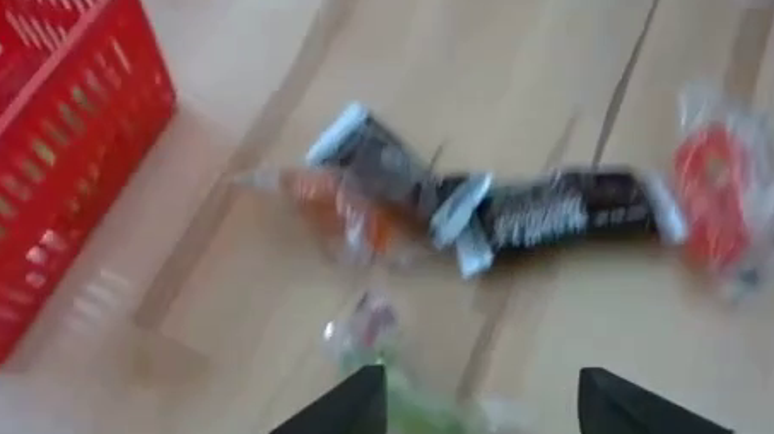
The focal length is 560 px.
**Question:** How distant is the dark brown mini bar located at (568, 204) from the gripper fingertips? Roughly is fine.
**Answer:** 86 mm

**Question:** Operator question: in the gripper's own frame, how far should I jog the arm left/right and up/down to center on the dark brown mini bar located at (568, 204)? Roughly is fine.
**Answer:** 32 mm right and 23 mm up

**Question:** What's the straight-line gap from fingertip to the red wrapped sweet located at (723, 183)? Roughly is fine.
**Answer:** 117 mm

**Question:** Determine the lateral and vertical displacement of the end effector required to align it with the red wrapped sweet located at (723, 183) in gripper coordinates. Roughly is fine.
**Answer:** 81 mm right and 29 mm up

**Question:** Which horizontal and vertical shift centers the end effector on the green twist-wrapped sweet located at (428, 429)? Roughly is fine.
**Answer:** 12 mm left and 39 mm down

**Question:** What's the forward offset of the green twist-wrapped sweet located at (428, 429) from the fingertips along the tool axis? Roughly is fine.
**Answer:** 45 mm

